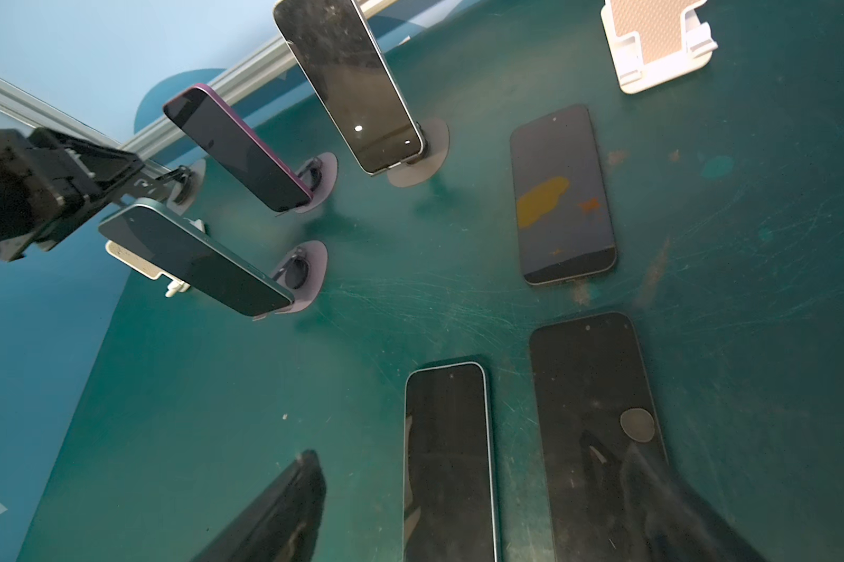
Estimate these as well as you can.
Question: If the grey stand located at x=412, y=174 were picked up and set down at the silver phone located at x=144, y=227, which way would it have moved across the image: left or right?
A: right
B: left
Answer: B: left

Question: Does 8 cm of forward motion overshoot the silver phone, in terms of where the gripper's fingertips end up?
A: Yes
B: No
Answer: B: No

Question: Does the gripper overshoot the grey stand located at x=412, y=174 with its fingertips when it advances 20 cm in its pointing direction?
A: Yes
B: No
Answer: B: No

